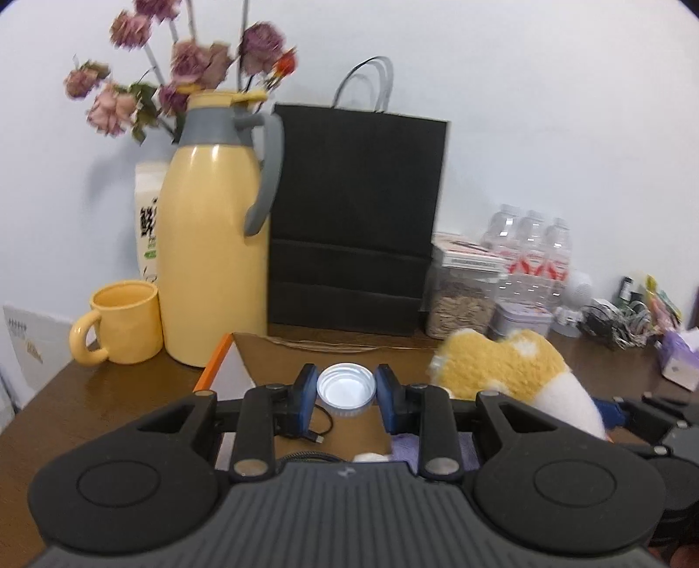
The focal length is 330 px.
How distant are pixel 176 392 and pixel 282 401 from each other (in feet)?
0.886

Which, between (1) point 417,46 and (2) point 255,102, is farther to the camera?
(1) point 417,46

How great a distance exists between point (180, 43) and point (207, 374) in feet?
1.233

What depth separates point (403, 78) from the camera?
0.473 metres

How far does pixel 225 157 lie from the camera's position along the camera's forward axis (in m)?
0.300

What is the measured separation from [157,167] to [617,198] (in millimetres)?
899

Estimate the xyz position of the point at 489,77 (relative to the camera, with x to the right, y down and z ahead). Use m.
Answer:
(0.261, -0.393, 0.464)

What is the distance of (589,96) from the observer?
457 mm

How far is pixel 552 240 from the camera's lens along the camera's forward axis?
54.2 cm

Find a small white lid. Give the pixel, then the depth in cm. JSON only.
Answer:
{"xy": [346, 388], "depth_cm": 14.0}

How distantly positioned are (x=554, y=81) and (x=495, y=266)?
1.443ft

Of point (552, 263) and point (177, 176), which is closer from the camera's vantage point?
point (177, 176)

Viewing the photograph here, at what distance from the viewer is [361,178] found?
1.424ft

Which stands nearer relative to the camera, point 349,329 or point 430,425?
point 430,425

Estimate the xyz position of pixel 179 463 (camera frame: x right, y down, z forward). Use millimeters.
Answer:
(-36, 36, 55)

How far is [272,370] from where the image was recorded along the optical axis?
0.319 m

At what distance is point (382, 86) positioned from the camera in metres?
0.477

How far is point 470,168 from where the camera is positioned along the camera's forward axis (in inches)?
20.76
